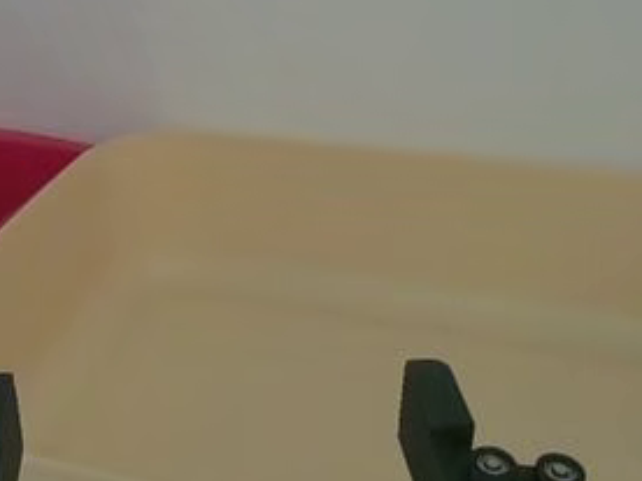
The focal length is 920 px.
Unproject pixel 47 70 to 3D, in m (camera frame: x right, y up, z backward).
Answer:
(-0.142, 0.088, -0.458)

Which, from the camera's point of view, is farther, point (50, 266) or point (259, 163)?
point (259, 163)

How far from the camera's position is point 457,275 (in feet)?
1.521

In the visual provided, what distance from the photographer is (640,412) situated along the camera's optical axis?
411mm

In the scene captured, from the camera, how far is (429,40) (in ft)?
1.407

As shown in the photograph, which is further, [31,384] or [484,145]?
[484,145]

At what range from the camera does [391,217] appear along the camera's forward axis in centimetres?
45.7

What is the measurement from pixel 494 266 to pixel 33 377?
0.223 m

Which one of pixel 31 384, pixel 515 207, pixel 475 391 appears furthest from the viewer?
pixel 515 207

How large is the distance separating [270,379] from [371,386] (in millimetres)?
43

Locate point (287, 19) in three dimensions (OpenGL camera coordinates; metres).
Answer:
(-0.016, 0.105, -0.432)

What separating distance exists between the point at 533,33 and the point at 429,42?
45 mm

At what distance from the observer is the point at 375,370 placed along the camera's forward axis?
419mm

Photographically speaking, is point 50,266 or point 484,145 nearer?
point 50,266

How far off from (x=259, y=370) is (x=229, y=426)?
0.131 feet

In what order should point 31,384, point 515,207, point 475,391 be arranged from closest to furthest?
point 31,384 < point 475,391 < point 515,207

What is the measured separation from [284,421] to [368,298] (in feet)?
0.334

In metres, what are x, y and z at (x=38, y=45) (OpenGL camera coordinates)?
(-0.145, 0.101, -0.453)

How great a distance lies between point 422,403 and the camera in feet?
0.558

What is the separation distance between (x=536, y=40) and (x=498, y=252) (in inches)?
3.97

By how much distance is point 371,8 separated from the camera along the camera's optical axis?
0.425m

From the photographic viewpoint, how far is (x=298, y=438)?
1.234 feet

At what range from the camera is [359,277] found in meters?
0.470
